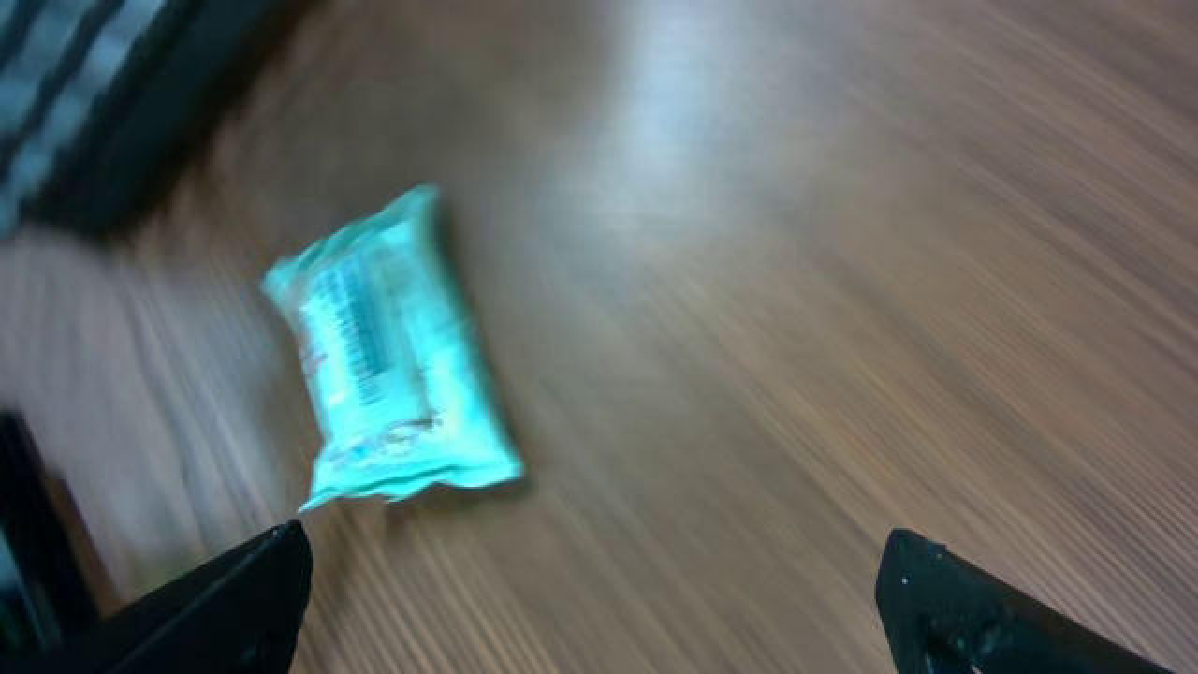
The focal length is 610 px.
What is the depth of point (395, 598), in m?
0.267
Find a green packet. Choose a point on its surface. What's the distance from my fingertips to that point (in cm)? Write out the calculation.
Where the fingertips would meet: pixel (592, 557), depth: about 9.5 cm
Green packet: pixel (364, 296), depth: about 24.8 cm
Forward = object depth - fingertip depth = 24.8 - 9.5 = 15.3 cm
Right of the fingertips: about -9.3 cm
Down from the fingertips: about -5.0 cm
Total distance = sqrt(forward^2 + right^2 + down^2) = sqrt(15.3^2 + (-9.3)^2 + (-5.0)^2) = 18.6 cm
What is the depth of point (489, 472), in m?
0.238
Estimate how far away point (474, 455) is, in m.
0.237
